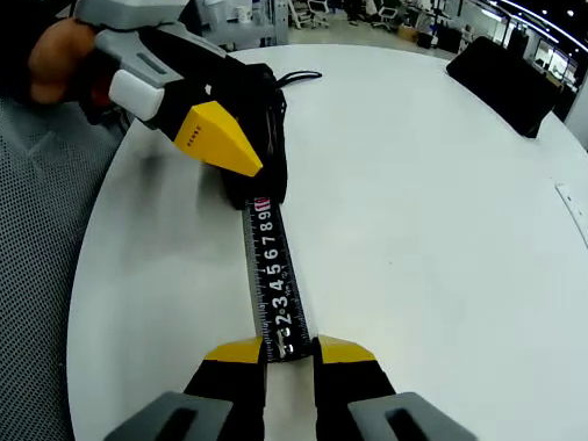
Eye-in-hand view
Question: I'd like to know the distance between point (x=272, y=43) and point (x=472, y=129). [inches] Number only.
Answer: 34.3

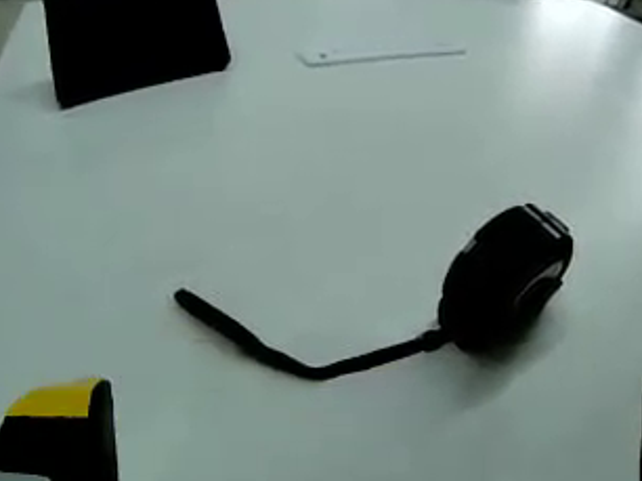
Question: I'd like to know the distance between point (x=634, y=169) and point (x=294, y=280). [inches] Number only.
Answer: 17.4

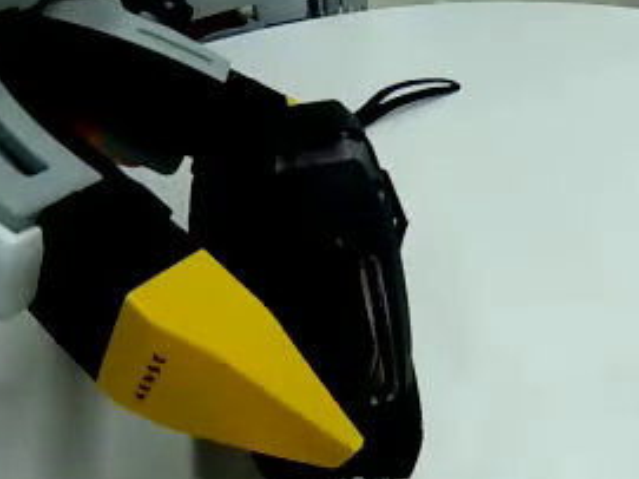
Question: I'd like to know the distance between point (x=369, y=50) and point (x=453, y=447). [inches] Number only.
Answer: 12.1

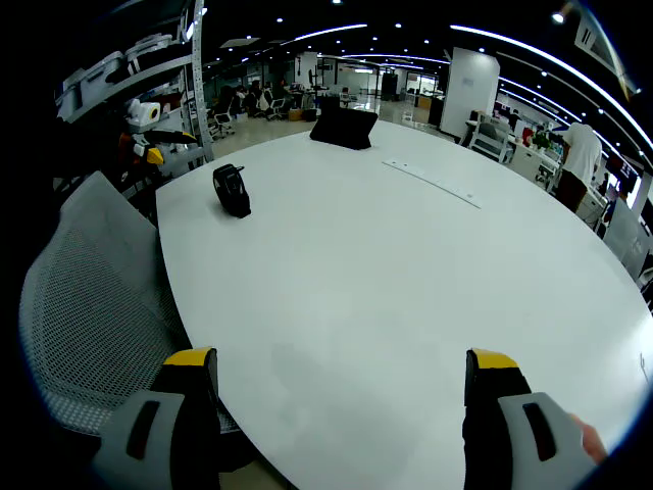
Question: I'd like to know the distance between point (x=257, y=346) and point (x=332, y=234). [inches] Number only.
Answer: 8.1

